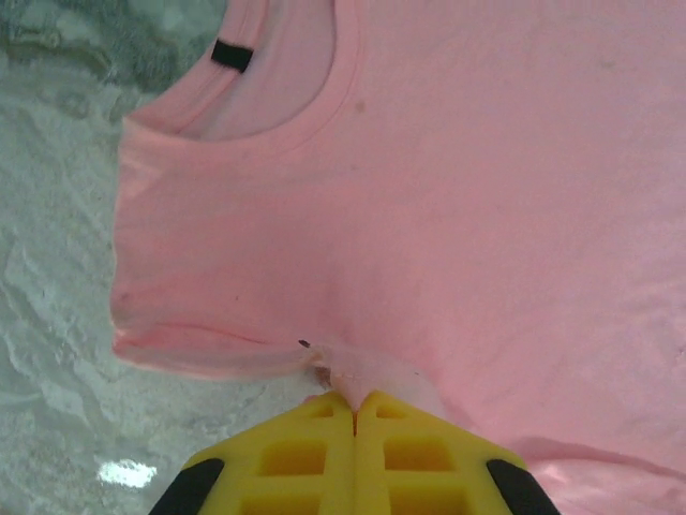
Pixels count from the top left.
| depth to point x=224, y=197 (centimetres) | 24.7 |
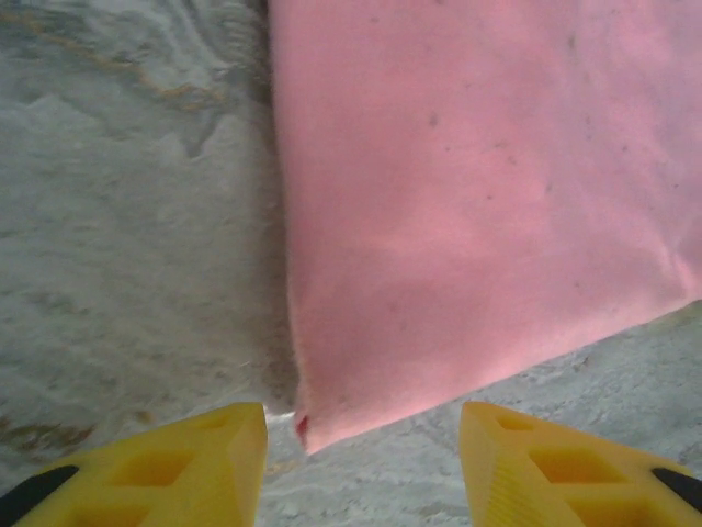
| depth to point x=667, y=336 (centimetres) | 23.8 |
